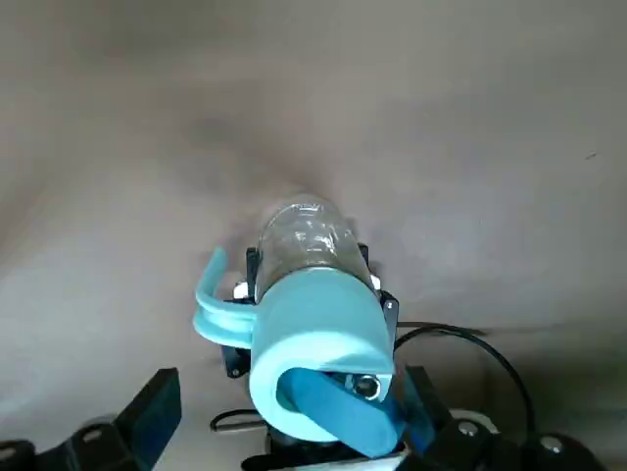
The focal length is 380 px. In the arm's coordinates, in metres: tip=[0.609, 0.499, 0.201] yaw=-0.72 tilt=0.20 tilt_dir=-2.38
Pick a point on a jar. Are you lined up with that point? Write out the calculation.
Jar: at (306, 235)
Going straight down, the gripper lands at: (294, 370)
Offset right in the picture ≈ 0.002 m
Offset up in the picture ≈ 0.031 m
Picture right, in the arm's axes = (cos(yaw), sin(yaw)) = (cos(-0.72), sin(-0.72)) = (0.752, -0.659)
Picture up, in the arm's axes = (-sin(yaw), cos(yaw)) = (0.659, 0.752)
Move = offset right · picture right + offset up · picture up = 0.002 · (0.752, -0.659) + 0.031 · (0.659, 0.752) = (0.022, 0.022) m
Target = tip + move = (0.609, 0.499) + (0.022, 0.022) = (0.631, 0.521) m
Distance to move = √(0.022² + 0.022²) = 0.031 m
Lined up (within 0.02 m)? 0.031 ≥ 0.02, so no
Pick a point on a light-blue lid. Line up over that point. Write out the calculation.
Light-blue lid: at (318, 343)
Going straight down, the gripper lands at: (294, 370)
Offset right in the picture ≈ 0.011 m
Offset up in the picture ≈ 0.024 m
Picture right, in the arm's axes = (cos(yaw), sin(yaw)) = (cos(-0.72), sin(-0.72)) = (0.752, -0.659)
Picture up, in the arm's axes = (-sin(yaw), cos(yaw)) = (0.659, 0.752)
Move = offset right · picture right + offset up · picture up = 0.011 · (0.752, -0.659) + 0.024 · (0.659, 0.752) = (0.024, 0.011) m
Target = tip + move = (0.609, 0.499) + (0.024, 0.011) = (0.633, 0.510) m
Distance to move = √(0.024² + 0.011²) = 0.026 m
Already lined up (within 0.02 m)? 0.026 ≥ 0.02, so no
